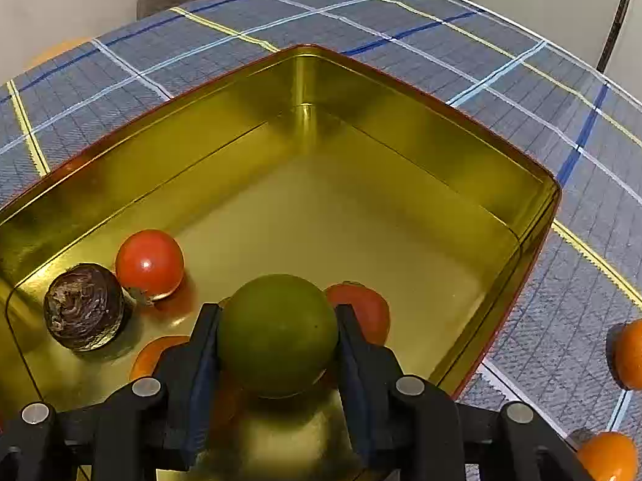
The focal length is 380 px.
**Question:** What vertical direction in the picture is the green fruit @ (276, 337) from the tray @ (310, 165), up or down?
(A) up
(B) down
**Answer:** B

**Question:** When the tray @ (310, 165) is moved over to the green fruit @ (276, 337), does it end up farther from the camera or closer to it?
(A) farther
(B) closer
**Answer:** B

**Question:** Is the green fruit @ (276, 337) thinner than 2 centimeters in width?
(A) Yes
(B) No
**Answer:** B

